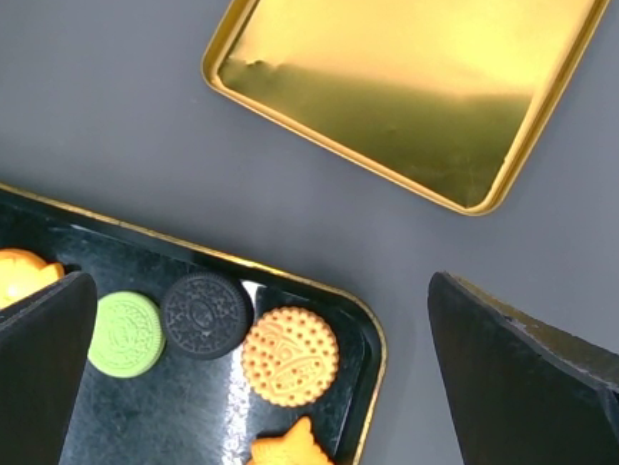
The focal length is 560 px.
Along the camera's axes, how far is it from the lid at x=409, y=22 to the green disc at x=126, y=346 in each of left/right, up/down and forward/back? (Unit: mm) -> 150 mm left, then 172 mm down, then 13 mm back.
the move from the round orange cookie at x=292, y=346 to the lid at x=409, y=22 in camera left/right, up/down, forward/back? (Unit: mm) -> 64 mm right, then 169 mm up, then 27 mm forward.
